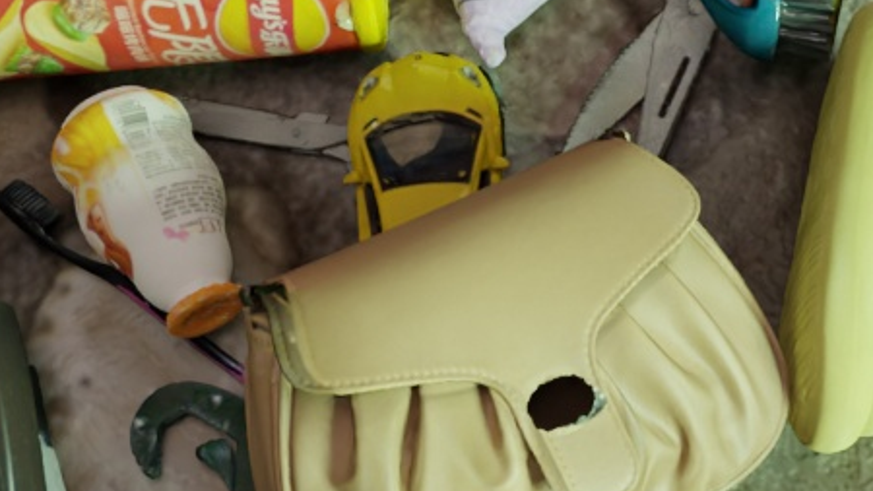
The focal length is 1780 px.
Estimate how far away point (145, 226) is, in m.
0.727
